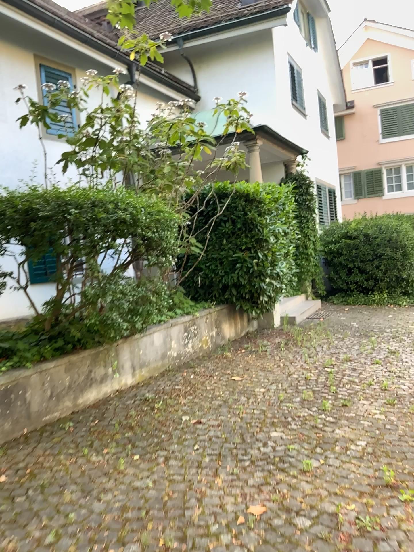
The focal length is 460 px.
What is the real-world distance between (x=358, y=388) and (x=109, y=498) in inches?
107

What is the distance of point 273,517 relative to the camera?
233 cm

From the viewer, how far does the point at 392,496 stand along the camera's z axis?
249 centimetres

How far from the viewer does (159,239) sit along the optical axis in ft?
14.6

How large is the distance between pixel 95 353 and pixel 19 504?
1.99 meters

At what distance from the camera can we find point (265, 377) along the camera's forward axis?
16.0 feet

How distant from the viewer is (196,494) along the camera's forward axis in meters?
2.57

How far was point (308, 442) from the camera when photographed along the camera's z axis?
10.7 ft

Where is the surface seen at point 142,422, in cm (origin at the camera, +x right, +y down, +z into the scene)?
(-51, 123, 372)

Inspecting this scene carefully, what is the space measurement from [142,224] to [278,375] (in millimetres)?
2192

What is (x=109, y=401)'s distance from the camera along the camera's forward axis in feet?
14.1

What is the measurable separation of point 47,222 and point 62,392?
4.89 ft

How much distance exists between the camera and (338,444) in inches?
126

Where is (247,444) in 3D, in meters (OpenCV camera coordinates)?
(0.30, 1.23, 3.25)

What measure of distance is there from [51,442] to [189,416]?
1099 mm

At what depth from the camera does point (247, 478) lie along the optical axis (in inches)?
108

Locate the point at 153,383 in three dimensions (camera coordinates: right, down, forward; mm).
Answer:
(-549, 1181, 4781)
